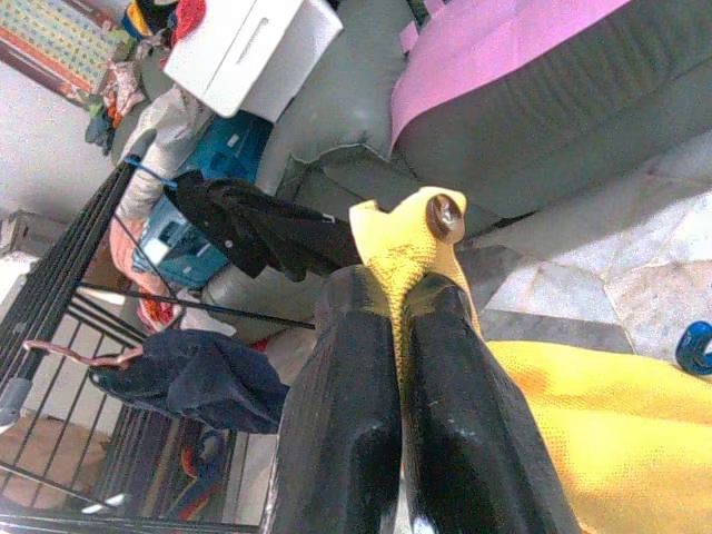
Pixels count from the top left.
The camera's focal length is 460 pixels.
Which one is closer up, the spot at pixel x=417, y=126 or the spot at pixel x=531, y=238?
spot at pixel x=417, y=126

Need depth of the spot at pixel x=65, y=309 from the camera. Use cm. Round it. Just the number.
65

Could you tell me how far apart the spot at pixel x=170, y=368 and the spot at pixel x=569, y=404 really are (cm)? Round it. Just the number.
63

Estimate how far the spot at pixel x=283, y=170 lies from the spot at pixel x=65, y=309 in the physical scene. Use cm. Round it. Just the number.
55

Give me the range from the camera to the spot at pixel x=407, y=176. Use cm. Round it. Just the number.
99

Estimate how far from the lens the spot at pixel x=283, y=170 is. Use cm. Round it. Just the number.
105

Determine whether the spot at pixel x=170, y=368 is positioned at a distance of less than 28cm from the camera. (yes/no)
No.

